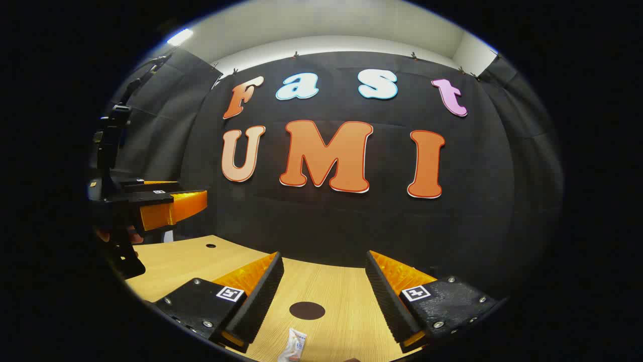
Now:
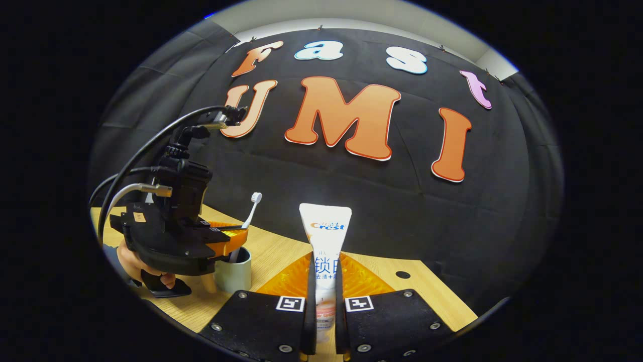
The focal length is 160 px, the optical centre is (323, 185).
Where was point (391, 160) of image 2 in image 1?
[370, 191]
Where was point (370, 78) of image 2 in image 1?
[345, 114]
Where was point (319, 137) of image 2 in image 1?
[308, 179]
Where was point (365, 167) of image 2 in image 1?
[349, 199]
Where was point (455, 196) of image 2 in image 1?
[436, 209]
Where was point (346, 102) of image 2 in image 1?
[325, 145]
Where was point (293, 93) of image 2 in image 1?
[280, 137]
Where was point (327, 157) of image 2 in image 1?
[316, 195]
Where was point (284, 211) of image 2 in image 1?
[290, 240]
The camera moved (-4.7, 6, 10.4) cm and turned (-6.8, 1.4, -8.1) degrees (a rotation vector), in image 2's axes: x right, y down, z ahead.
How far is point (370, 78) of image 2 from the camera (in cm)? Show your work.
Same point in image 1: (345, 114)
Lens distortion: too large to triangulate
Depth ≈ 40.8 cm
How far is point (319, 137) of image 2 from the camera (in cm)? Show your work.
Same point in image 1: (308, 179)
Lens distortion: too large to triangulate
Depth ≈ 46.6 cm
